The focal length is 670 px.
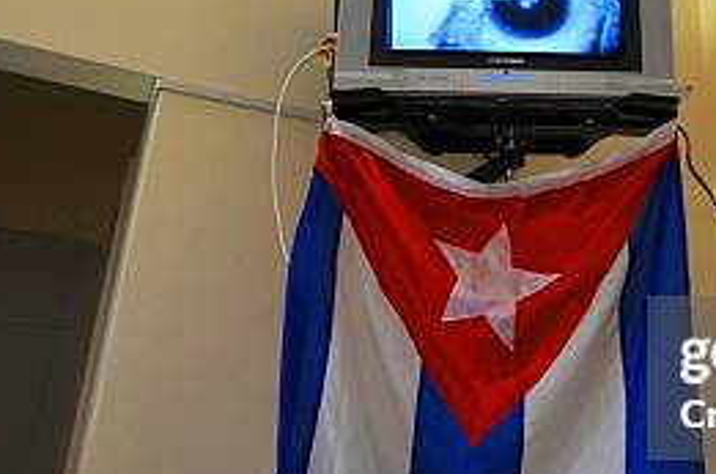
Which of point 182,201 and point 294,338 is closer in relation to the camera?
point 294,338

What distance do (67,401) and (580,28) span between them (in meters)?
2.07

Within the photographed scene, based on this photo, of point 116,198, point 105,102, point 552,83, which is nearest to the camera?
point 552,83

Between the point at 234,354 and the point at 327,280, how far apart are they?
0.26m

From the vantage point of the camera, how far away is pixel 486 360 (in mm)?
997

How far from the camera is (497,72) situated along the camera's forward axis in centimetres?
99

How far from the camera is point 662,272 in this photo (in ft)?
3.23

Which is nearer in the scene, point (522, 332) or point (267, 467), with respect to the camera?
point (522, 332)

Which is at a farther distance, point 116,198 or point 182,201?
point 116,198

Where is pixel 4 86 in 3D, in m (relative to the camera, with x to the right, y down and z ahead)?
(-1.02, -0.46, 2.25)

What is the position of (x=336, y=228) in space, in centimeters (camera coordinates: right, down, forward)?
(-2, -2, 106)

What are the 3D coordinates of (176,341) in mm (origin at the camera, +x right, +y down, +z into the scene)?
(-274, 163, 1179)

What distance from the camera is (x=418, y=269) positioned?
1.03m

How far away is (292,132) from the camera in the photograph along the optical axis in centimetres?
130

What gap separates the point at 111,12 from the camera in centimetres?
124

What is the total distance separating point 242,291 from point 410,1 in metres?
0.57

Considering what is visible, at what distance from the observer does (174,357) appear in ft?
3.85

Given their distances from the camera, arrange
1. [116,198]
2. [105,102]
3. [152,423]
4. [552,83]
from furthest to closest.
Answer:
[116,198] → [105,102] → [152,423] → [552,83]

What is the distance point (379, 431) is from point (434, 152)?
19.0 inches

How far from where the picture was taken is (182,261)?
121 cm

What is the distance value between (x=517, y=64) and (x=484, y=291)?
0.35m

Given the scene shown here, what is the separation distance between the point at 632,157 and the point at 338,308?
0.52 meters

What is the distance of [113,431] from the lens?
112cm
